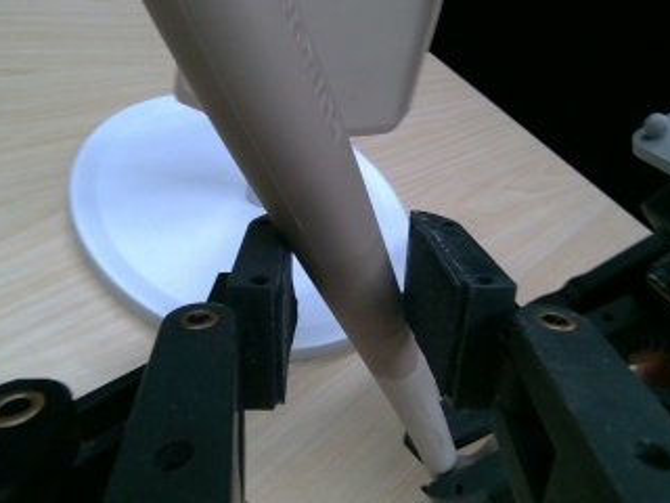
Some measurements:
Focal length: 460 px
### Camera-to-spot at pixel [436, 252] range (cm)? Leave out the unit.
9.2

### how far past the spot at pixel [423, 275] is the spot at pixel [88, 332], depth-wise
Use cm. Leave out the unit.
10.1

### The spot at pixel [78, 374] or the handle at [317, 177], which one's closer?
handle at [317, 177]

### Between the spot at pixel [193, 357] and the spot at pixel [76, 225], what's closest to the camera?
spot at pixel [193, 357]

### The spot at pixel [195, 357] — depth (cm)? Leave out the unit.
6.4

